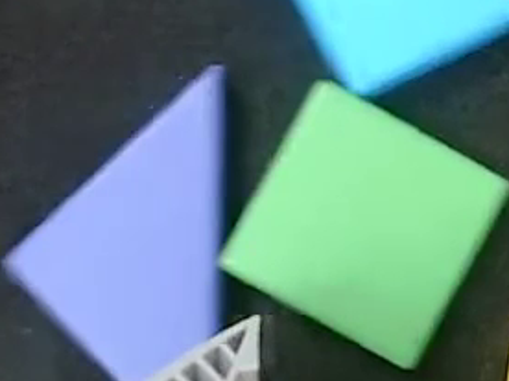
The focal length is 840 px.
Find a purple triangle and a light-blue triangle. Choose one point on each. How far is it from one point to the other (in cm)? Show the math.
Purple triangle: pixel (137, 247), depth ~ 13.1 cm
Light-blue triangle: pixel (386, 6), depth ~ 13.6 cm
Gap across the image ~ 5.5 cm
Depth gap = 13.6 - 13.1 = 0.5 cm
Straight-line distance = sqrt(gap across the image**2 + depth gap**2) = sqrt(5.5**2 + 0.5**2) = 5.5 cm
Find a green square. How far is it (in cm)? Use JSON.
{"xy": [366, 221], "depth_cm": 13.2}
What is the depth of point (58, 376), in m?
0.14
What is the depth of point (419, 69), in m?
0.14
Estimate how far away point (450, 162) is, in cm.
13.3
